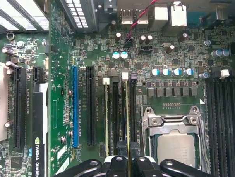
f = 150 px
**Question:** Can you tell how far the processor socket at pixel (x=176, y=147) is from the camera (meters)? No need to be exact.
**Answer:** The processor socket at pixel (x=176, y=147) sits about 0.17 metres away.

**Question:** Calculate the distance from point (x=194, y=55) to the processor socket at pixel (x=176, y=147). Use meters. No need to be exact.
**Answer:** That's roughly 0.11 metres.

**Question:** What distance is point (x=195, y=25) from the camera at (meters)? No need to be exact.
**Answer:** Looks like 0.19 metres.

